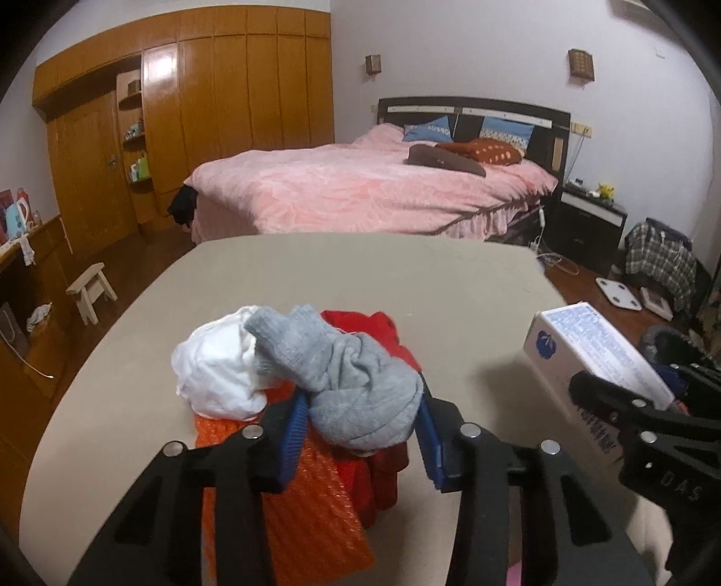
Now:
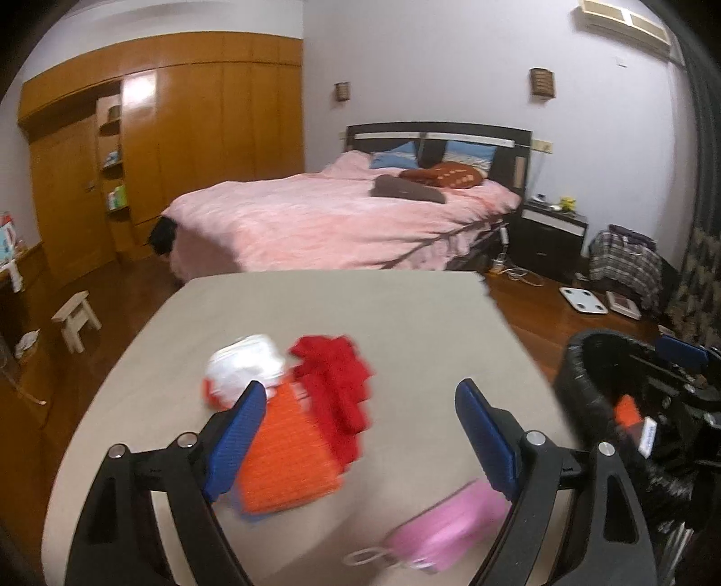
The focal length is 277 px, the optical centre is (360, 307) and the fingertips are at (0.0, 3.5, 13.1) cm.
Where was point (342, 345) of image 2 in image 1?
[381, 323]
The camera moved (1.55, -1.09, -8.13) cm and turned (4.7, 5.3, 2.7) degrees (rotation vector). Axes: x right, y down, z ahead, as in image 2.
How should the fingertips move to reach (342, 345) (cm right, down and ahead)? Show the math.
Same point in image 1: (381, 323)
Lens distortion: small
Without the rotation = (381, 323) rotated by (-4.7, -5.3, -2.7) degrees = (357, 345)
Shift in x = 357 − 342 = 15 px
Pixels from centre = 357 − 360 = -3 px
Depth = (focal length × move right − pixels from centre × move ahead) / shift = (277 × 1.55 − (-3) × (-8.13)) / 15 = (429.35 − 24.39) / 15 = 404.96 / 15 = 27.0 cm
Right of the camera = (x − centre x) × depth / focal length = (342 − 360) × 27.0 / 277 = -1.8 cm
Down from the camera = (y − centre y) × depth / focal length = (345 − 307) × 27.0 / 277 = 3.7 cm
Offset = (right, down, depth) − fingertips = (-1.8, 3.7, 27.0) − (0.0, 3.5, 13.1) = (-1.8, 0.2, 13.9) cm
Between the fingers? no
